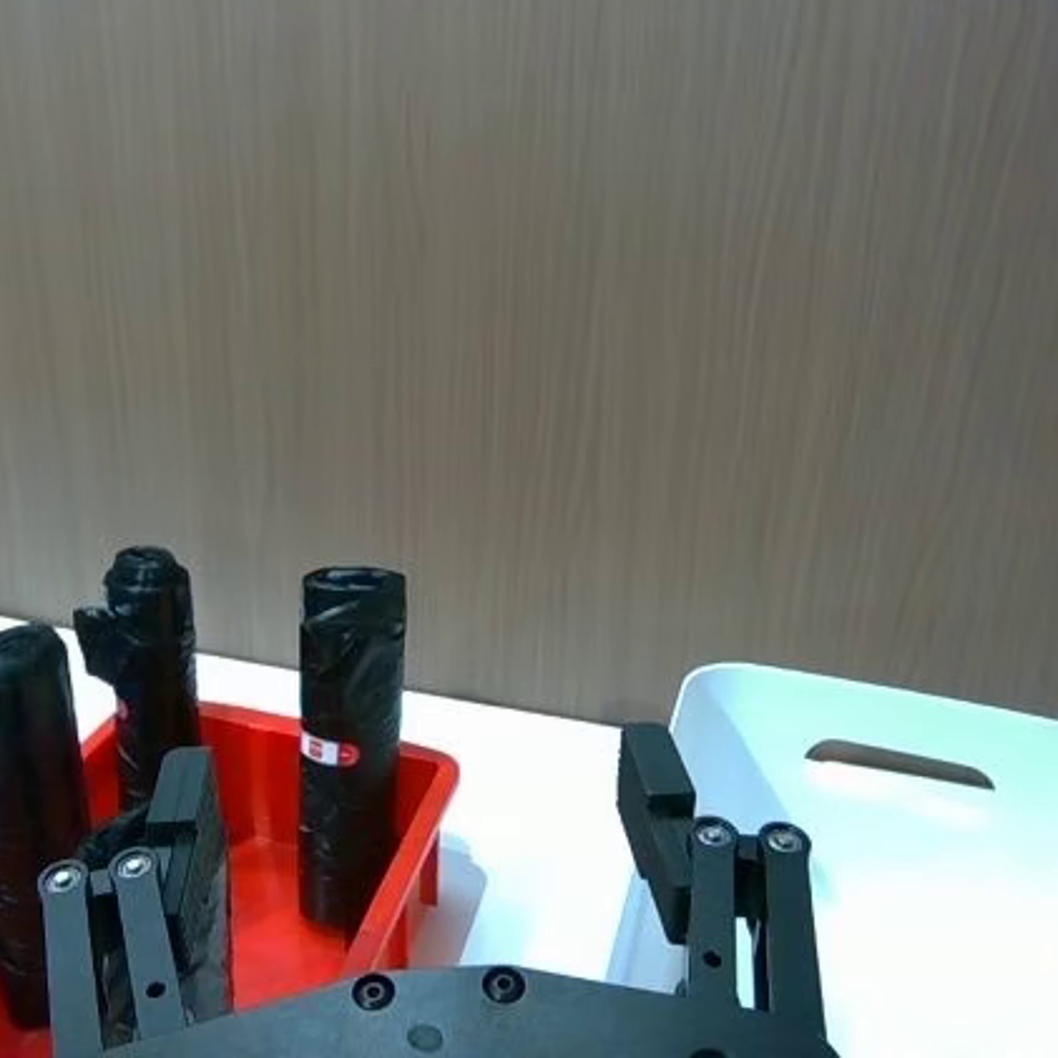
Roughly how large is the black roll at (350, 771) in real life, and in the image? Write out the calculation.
Real size ≈ 16.6 cm
Opposite edges: (348, 931), (354, 569)
Size in pixels = √((354 - 348)² + (931 - 569)²) = 362 px
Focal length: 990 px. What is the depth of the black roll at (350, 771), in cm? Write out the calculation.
Distance = focal length · real size / size in pixels = 990 · 16.6 / 362 = 45.4 cm
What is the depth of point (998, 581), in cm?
52.0
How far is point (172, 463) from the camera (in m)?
0.66
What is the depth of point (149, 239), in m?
0.62
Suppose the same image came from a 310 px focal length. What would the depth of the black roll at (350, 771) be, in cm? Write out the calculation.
Distance = focal length · real size / size in pixels = 310 · 16.6 / 362 = 14.2 cm
